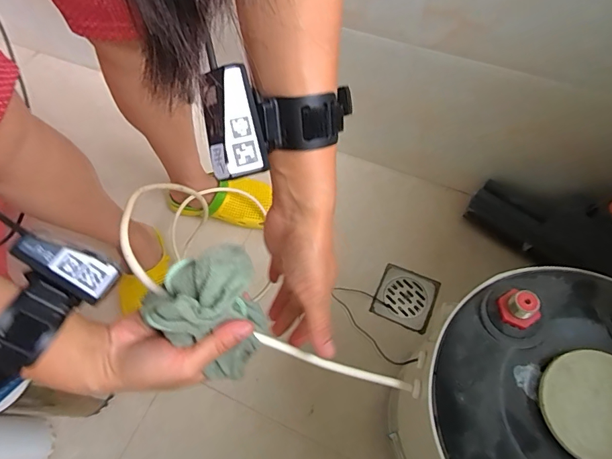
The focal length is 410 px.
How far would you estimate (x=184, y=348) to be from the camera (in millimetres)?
299

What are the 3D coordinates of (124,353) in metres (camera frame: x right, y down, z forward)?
(-0.132, 0.090, 0.299)

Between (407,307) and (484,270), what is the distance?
0.158 meters

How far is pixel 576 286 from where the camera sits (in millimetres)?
360

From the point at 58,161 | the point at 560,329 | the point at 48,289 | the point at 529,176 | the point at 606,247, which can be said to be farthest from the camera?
the point at 529,176

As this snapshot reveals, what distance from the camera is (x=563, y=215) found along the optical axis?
2.175 feet

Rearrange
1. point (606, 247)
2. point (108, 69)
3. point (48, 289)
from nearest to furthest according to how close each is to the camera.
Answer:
1. point (48, 289)
2. point (108, 69)
3. point (606, 247)

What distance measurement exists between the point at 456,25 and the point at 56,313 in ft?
1.887

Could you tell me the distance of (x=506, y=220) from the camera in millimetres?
747

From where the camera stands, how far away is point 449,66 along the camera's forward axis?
0.615 meters

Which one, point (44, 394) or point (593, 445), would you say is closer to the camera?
point (593, 445)

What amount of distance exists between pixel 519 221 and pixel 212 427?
63.3 cm

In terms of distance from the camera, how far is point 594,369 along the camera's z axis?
1.045 ft

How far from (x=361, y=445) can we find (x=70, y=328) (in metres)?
0.512

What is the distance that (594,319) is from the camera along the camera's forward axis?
1.133 feet

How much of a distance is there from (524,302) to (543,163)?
429 millimetres

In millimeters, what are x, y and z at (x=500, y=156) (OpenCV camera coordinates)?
(333, -126, 705)

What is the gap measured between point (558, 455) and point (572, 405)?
0.038 metres

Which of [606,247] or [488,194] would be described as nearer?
[606,247]

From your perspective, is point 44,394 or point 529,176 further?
point 529,176

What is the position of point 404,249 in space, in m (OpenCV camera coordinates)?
(0.193, 0.039, 0.809)

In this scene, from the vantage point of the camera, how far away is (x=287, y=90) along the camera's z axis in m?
0.268

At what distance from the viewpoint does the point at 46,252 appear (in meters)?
0.289
